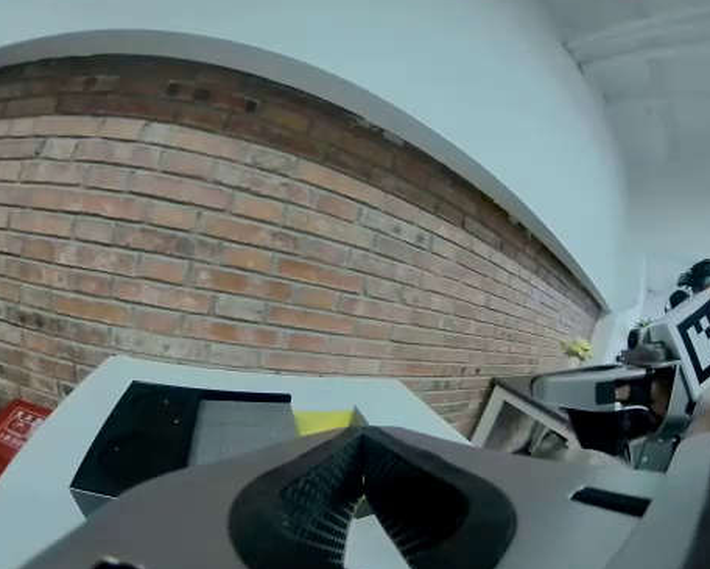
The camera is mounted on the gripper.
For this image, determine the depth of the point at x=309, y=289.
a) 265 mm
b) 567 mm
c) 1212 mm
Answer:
b)
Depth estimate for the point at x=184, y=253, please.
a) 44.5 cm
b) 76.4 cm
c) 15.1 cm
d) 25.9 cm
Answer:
a)
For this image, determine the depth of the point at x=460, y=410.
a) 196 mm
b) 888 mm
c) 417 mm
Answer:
b)
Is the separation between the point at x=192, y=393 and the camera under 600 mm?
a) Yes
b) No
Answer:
a)
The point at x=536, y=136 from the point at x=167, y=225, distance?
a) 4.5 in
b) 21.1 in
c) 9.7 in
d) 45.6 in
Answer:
d)
